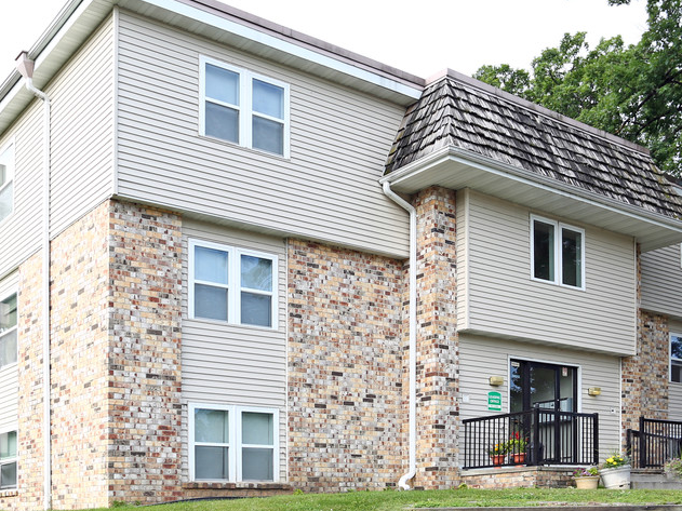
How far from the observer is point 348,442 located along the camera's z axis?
1458cm

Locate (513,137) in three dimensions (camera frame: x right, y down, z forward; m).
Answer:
(2.91, -1.99, 15.96)

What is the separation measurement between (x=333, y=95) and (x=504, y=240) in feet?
12.6

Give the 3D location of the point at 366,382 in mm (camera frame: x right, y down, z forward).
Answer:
(406, 2033, 15005)

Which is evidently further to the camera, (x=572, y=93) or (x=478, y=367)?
(x=572, y=93)

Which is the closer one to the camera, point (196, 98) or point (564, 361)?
point (196, 98)

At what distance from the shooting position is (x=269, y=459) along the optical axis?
45.1ft

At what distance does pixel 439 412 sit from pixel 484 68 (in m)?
19.8

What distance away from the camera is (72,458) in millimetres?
12919

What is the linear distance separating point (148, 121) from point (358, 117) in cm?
405

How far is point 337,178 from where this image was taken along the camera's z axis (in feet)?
49.9

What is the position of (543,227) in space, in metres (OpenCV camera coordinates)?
(3.64, -0.51, 17.13)

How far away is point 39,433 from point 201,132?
205 inches

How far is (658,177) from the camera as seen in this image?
750 inches

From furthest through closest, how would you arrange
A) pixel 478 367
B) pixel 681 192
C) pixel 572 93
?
pixel 572 93 → pixel 681 192 → pixel 478 367

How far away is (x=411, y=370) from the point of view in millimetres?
15374

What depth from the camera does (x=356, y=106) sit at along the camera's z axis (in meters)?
15.7

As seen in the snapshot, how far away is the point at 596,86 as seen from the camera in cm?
2832

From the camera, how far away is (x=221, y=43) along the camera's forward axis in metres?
14.1

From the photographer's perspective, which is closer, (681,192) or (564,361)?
(564,361)

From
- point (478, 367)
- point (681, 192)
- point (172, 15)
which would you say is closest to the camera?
point (172, 15)

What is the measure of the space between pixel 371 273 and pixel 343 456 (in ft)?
9.85

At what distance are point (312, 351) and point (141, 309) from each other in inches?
119
